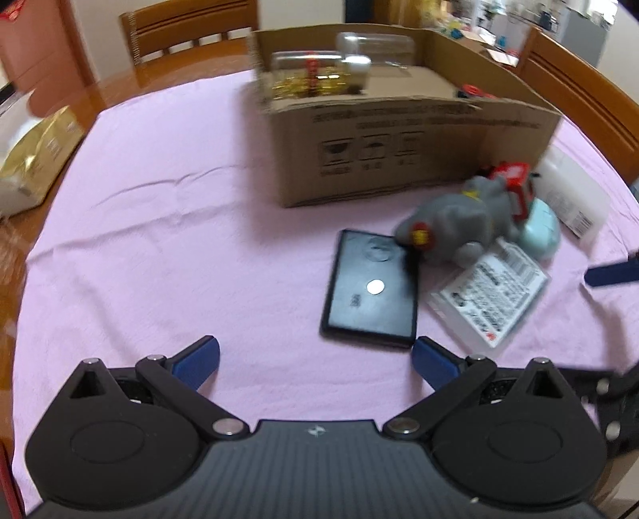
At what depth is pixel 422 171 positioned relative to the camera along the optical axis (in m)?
0.20

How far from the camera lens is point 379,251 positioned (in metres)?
0.17

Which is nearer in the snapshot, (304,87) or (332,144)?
(332,144)

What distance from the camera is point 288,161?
0.16 metres

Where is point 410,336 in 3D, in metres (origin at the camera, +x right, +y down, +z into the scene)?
(0.049, 0.035, 0.145)

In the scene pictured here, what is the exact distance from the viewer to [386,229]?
191 millimetres

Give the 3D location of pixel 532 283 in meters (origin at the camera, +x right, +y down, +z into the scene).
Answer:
(0.142, 0.010, 0.158)

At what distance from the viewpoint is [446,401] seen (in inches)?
2.63

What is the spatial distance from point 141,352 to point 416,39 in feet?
1.52

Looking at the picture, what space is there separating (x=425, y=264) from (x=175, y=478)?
0.17 meters

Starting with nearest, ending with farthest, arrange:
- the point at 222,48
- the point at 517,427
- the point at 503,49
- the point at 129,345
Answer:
1. the point at 517,427
2. the point at 129,345
3. the point at 222,48
4. the point at 503,49

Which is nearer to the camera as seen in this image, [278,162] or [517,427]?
[517,427]

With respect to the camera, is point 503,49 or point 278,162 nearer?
point 278,162

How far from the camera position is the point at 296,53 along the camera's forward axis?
0.757ft

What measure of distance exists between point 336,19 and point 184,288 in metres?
2.20

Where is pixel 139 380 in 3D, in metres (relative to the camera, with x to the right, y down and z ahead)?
(-0.059, 0.037, 0.082)

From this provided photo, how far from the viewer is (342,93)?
259 mm

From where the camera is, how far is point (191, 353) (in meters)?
0.11

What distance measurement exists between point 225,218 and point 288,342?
97 mm

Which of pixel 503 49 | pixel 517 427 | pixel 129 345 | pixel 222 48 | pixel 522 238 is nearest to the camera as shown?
pixel 517 427

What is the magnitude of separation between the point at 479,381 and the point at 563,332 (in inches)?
5.63

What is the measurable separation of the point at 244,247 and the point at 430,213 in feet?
0.37

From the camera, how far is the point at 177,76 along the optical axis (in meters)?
0.36
